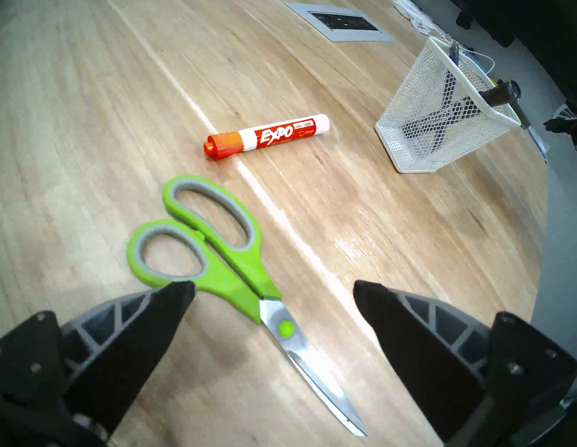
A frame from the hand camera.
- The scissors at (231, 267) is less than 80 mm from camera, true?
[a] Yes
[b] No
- b
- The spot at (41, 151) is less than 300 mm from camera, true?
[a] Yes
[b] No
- a
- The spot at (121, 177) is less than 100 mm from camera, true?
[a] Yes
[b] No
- b
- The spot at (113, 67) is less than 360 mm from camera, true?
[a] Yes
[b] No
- a
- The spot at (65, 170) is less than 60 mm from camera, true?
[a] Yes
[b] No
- b
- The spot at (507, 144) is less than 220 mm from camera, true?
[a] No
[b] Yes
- a
